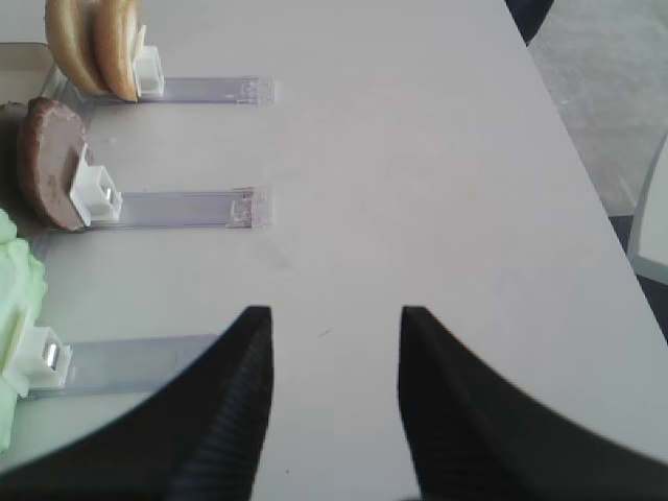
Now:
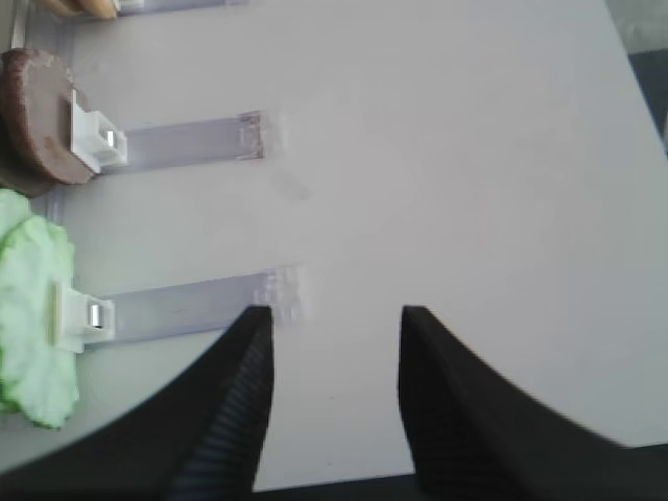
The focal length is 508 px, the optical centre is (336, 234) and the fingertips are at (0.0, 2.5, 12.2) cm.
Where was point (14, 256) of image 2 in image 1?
out of view
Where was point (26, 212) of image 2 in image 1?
[12, 236]
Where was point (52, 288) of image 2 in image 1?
[15, 316]
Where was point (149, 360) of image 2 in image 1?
[95, 415]
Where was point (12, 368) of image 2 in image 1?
out of view
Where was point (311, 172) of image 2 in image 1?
[295, 244]
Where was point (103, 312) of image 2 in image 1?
[59, 356]
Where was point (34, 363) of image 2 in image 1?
out of view
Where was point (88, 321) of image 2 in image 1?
[43, 358]
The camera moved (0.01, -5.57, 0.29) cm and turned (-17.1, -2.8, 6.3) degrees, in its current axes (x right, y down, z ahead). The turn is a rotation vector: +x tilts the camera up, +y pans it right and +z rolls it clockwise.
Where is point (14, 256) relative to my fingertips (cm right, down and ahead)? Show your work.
Same point in image 1: out of view, so can't triangulate
Depth: about 26.1 cm
Right of the camera = (x - centre x) * depth / focal length = (14 - 336) * 26.1 / 508 = -16.5 cm
Down from the camera = (y - centre y) * depth / focal length = (256 - 234) * 26.1 / 508 = 1.1 cm
From the fingertips = (right, down, depth) - fingertips = (-16.5, 1.1, 26.1) - (0.0, 2.5, 12.2) = (-16.5, -1.4, 13.9) cm
Between the fingers? no
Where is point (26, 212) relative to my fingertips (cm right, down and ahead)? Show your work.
Same point in image 1: (12, 236)
Lens distortion: small
Without the rotation = (12, 236) rotated by (17.1, 2.8, -6.3) degrees = (30, 118)
Shift in y = 118 - 212 = -94 px
Pixels from centre = 118 - 234 = -116 px
Depth = (focal length * move down - pixels from centre * move ahead) / shift = (508 * (-5.57) - (-116) * 0.29) / (-94) = (-2829.56 - (-33.64)) / (-94) = -2795.92 / (-94) = 29.7 cm
Right of the camera: about -17.9 cm
Down from the camera: about -1.3 cm
From the fingertips = (right, down, depth) - fingertips = (-17.9, -1.3, 29.7) - (0.0, 2.5, 12.2) = (-17.9, -3.8, 17.5) cm
Between the fingers? no
